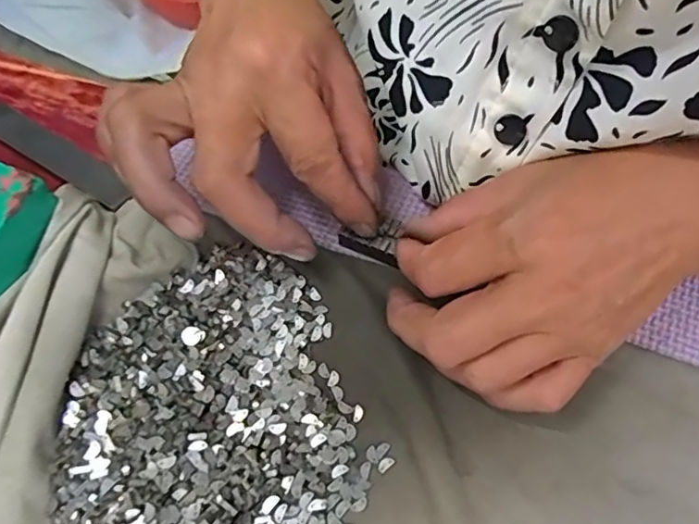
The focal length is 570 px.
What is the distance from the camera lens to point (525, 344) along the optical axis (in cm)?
19.2

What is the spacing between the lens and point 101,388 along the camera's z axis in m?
0.220

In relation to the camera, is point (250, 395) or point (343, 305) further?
point (343, 305)

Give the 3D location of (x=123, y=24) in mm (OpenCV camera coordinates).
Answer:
(-541, -574, 1422)

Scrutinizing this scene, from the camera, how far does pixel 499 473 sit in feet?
0.687

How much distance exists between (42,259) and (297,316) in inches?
3.89

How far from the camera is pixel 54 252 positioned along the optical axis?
22.9 cm

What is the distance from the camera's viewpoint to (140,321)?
0.236 m

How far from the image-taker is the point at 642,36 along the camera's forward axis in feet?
0.570

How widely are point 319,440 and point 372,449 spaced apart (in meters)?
0.020

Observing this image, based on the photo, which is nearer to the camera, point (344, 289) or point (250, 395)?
point (250, 395)

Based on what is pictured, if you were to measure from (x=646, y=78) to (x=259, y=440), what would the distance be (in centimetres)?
18.4

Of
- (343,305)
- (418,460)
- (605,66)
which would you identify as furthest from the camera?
(343,305)

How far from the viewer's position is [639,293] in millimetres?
195

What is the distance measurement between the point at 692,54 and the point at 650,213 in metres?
0.053

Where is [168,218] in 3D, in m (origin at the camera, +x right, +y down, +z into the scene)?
(-0.063, -0.015, 0.205)

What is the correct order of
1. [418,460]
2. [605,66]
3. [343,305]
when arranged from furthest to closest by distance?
[343,305], [418,460], [605,66]

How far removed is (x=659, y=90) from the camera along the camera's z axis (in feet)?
0.587

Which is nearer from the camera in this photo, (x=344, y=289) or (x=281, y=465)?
(x=281, y=465)

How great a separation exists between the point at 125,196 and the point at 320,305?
112mm

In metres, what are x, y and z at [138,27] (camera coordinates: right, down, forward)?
(-0.506, -0.569, 1.423)

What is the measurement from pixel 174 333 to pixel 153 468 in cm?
5.1

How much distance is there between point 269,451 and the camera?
8.30 inches
